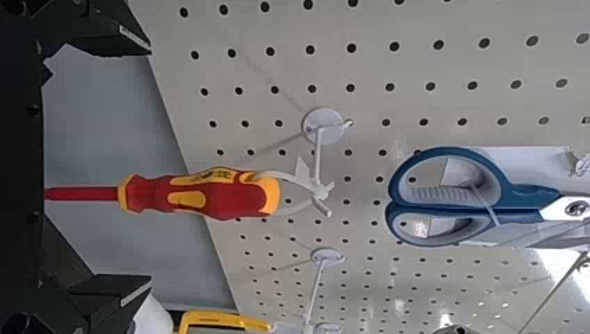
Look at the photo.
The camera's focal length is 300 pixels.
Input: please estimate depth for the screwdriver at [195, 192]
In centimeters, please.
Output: The screwdriver at [195, 192] sits 17.5 cm from the camera.
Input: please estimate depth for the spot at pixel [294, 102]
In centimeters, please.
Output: The spot at pixel [294, 102] sits 23.8 cm from the camera.
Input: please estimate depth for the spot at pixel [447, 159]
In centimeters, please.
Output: The spot at pixel [447, 159] sits 16.5 cm from the camera.
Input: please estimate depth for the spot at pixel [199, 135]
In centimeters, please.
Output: The spot at pixel [199, 135] sits 26.9 cm from the camera.
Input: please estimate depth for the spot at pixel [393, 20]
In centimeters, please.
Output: The spot at pixel [393, 20] sits 19.6 cm from the camera.
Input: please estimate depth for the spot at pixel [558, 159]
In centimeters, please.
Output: The spot at pixel [558, 159] sits 15.5 cm from the camera.
